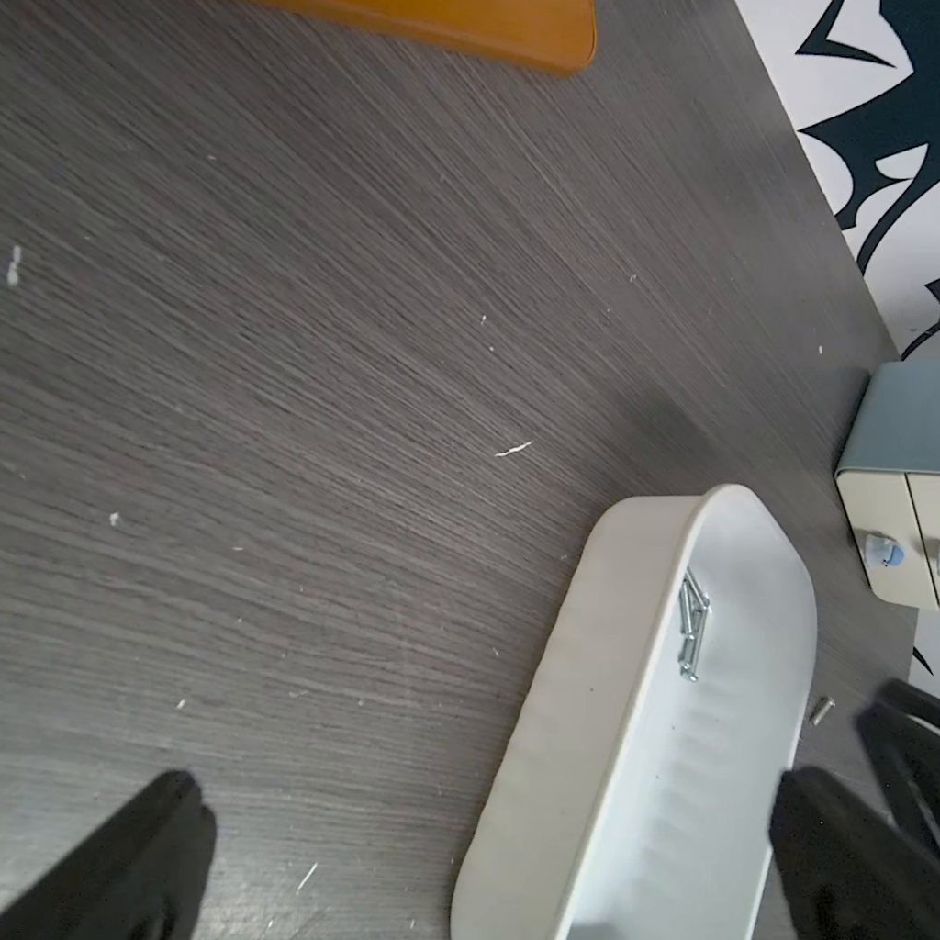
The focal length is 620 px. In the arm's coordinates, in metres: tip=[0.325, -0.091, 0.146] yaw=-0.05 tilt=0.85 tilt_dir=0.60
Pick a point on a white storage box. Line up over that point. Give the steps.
White storage box: at (614, 867)
Going straight down, the gripper lands at: (192, 641)
Offset right in the picture ~ 0.224 m
Offset up in the picture ~ -0.158 m
Picture right, in the arm's axes = (cos(yaw), sin(yaw)) = (cos(-0.05), sin(-0.05)) = (0.999, -0.050)
Picture up, in the arm's axes = (-sin(yaw), cos(yaw)) = (0.050, 0.999)
Move = offset right * picture right + offset up * picture up = 0.224 * (0.999, -0.050) + (-0.158) * (0.050, 0.999) = (0.216, -0.169) m
Goal = tip + move = (0.325, -0.091) + (0.216, -0.169) = (0.541, -0.260) m
Length of the move = sqrt(0.216**2 + (-0.169)**2) = 0.274 m
Lined up to begin with (within 0.02 m)? 0.274 >= 0.02, so no
